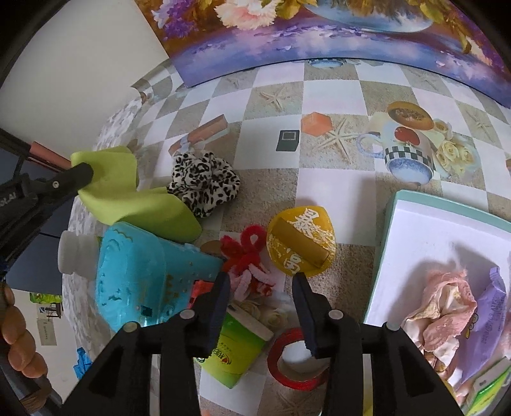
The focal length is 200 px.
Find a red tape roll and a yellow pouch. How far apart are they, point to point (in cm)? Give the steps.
Red tape roll: pixel (294, 358), depth ≈ 13.0 cm
Yellow pouch: pixel (302, 244), depth ≈ 13.2 cm
Gap across the image ≈ 9.3 cm
Depth gap = 13.2 - 13.0 = 0.2 cm
Straight-line distance = √(gap across the image² + depth gap²) = √(9.3² + 0.2²) = 9.3 cm
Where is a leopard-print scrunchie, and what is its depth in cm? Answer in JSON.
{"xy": [204, 184], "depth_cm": 16.1}
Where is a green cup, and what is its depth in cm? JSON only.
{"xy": [232, 348], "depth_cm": 12.7}
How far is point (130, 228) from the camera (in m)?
0.111
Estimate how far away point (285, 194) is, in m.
0.164
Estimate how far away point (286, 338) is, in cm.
12.3
